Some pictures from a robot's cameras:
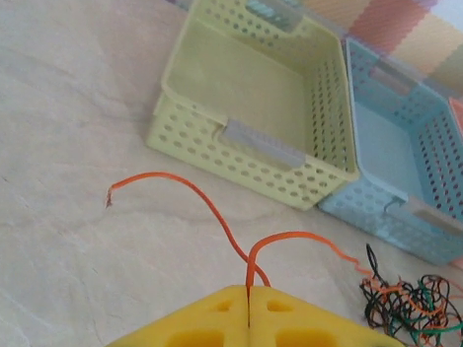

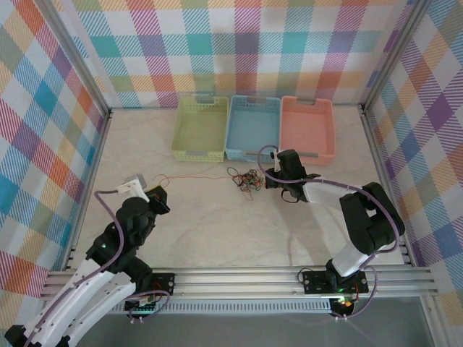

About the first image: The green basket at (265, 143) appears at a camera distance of 0.338 metres.
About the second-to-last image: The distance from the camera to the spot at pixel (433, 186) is 0.554 metres.
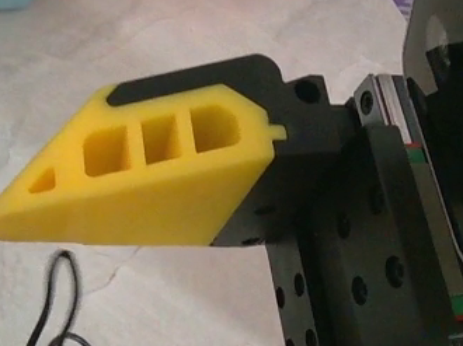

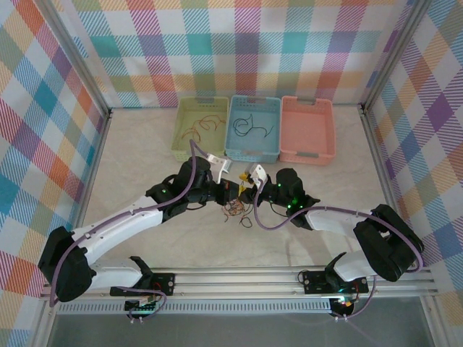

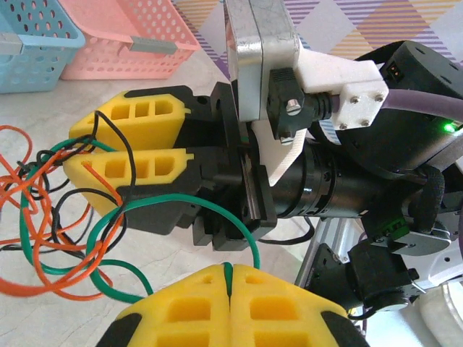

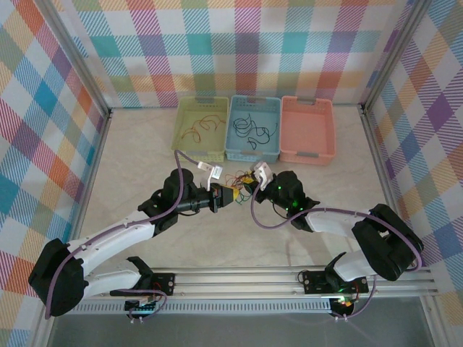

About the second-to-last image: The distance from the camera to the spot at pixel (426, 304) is 0.630 metres.
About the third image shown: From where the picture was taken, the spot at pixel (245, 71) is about 0.124 metres away.
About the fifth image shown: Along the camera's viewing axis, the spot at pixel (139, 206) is 0.135 metres out.
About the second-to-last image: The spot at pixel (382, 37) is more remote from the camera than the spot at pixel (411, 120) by 0.411 metres.
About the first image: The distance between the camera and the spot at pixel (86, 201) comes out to 0.322 metres.
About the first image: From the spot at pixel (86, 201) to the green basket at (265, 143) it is 0.158 metres.
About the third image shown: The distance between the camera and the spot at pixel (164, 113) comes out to 0.121 metres.
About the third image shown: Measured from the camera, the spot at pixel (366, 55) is 0.527 metres away.
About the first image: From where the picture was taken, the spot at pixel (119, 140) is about 0.374 metres away.
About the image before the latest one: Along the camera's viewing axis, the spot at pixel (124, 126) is 0.150 metres out.
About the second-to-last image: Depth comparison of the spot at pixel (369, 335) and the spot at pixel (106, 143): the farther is the spot at pixel (369, 335).
